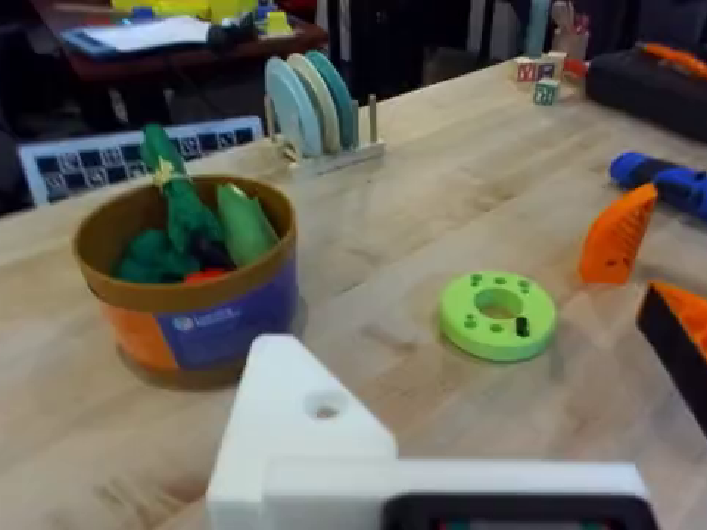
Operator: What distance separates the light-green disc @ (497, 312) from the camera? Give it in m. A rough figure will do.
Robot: 0.42
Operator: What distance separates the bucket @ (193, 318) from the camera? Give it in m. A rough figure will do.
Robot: 0.32
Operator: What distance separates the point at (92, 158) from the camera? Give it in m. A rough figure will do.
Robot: 1.49
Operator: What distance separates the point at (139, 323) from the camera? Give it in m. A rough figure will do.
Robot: 0.33
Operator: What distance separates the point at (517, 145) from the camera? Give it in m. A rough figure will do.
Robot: 0.69
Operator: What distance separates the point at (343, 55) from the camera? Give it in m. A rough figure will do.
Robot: 2.84
